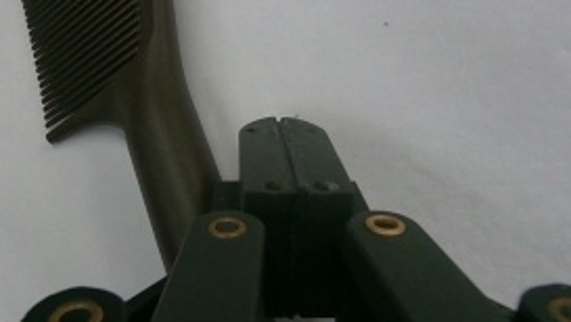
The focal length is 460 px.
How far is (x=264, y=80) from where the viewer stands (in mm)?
118

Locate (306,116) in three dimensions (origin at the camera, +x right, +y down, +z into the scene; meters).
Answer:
(0.005, -0.011, 0.113)

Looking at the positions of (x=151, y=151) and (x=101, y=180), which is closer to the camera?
(x=151, y=151)

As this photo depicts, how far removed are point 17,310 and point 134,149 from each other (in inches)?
2.25

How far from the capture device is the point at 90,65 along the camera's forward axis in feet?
0.39

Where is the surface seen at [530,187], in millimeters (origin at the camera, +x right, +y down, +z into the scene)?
(52, 6, 101)

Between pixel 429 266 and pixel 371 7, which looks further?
pixel 371 7

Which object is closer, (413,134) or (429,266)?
(429,266)

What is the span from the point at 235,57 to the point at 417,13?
0.05 m

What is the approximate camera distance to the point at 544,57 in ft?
0.35

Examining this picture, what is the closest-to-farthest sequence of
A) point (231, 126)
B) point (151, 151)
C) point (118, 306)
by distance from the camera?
point (118, 306) < point (151, 151) < point (231, 126)

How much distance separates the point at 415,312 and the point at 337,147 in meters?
0.06

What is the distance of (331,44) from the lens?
117 mm

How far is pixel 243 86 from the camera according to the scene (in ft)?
0.39

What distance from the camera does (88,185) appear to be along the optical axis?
0.385ft

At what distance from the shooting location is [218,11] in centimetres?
12.6

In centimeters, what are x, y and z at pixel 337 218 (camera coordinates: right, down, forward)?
(0.8, 1.0, 7.6)

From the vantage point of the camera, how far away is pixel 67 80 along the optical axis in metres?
0.12

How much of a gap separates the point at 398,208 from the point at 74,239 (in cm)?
8.1

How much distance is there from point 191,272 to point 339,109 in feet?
0.21

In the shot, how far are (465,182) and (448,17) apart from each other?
4.1 cm

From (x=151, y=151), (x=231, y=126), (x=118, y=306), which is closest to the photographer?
(x=118, y=306)

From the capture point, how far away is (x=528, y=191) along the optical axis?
100 mm
